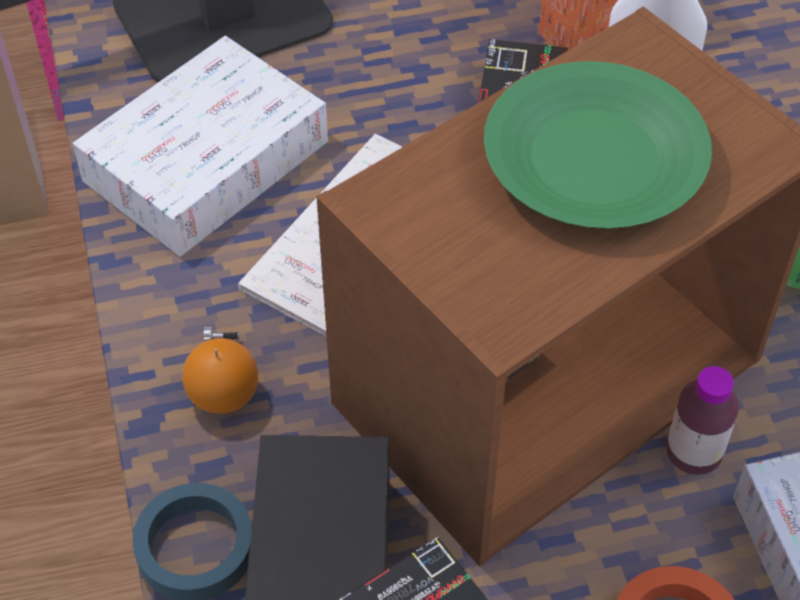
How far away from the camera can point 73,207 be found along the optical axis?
2.640 metres

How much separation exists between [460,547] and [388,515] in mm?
69

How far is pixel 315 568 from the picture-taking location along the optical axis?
1.164 m

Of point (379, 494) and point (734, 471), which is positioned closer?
point (379, 494)

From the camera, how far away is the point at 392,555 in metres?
1.259

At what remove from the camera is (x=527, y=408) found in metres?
1.339

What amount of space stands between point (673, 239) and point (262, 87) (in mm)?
578

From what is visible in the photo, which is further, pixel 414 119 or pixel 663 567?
pixel 414 119

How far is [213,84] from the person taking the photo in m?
1.522

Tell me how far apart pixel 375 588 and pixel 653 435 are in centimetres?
38.8

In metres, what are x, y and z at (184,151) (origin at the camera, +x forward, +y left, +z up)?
(1.464, 0.217, 0.150)

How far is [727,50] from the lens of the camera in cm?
163.7

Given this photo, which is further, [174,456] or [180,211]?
[180,211]

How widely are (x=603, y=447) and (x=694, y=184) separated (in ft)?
1.016

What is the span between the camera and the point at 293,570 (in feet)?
3.816

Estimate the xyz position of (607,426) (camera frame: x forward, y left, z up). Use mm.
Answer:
(1327, -190, -116)

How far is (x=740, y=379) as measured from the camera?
1368mm

